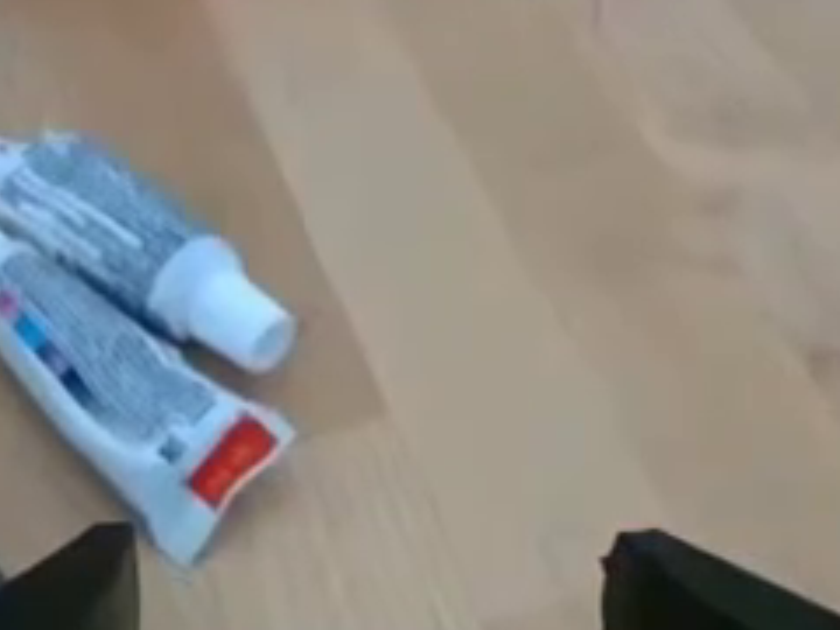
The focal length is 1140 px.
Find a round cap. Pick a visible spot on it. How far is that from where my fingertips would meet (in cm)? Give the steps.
Where the fingertips would meet: at (366, 570), depth ≈ 10.9 cm
Round cap: at (236, 320), depth ≈ 24.2 cm
Ahead = object depth − fingertip depth = 24.2 − 10.9 = 13.3 cm
Right of the fingertips ≈ -1.5 cm
Down from the fingertips ≈ -3.1 cm
Distance = √(ahead² + right² + down²) = √(13.3² + (-1.5)² + (-3.1)²) = 13.7 cm
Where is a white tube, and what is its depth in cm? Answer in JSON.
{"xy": [173, 435], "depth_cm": 23.0}
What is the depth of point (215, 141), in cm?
29.4
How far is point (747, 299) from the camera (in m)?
0.26
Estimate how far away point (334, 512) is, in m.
0.23
